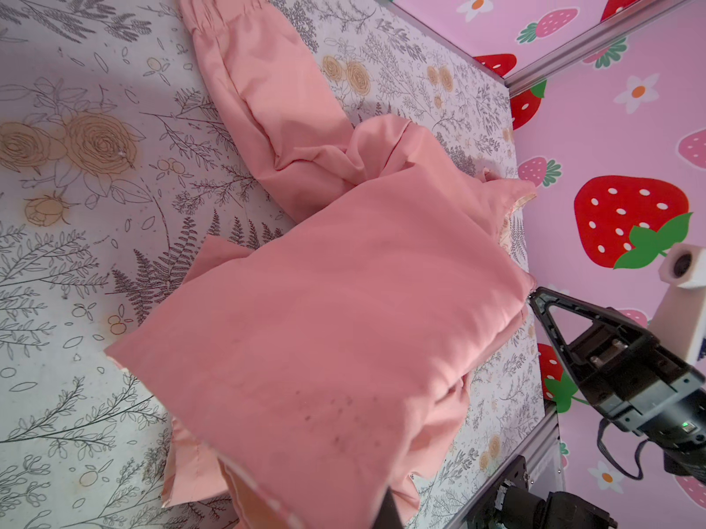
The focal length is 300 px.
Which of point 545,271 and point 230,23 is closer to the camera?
point 230,23

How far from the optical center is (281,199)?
284mm

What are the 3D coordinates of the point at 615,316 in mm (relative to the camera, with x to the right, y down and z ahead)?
(216, 40, 240)

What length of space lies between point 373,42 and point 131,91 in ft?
0.984

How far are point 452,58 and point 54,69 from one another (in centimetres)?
53.8

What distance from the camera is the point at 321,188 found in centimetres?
28.3

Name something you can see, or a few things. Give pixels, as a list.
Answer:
- fabric (333, 320)

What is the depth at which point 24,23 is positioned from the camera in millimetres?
199

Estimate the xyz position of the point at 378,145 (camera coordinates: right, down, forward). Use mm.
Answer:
(25, -111, 303)

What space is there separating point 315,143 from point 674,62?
2.173ft

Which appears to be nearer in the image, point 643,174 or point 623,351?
point 623,351

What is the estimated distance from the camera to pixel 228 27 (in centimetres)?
25.4

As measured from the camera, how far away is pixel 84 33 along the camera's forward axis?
0.713 feet

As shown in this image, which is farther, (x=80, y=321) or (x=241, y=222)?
(x=241, y=222)

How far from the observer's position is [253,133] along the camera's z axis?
262 mm

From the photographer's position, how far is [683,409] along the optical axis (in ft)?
0.658

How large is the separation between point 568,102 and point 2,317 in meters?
0.881

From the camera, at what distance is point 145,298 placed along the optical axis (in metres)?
0.222
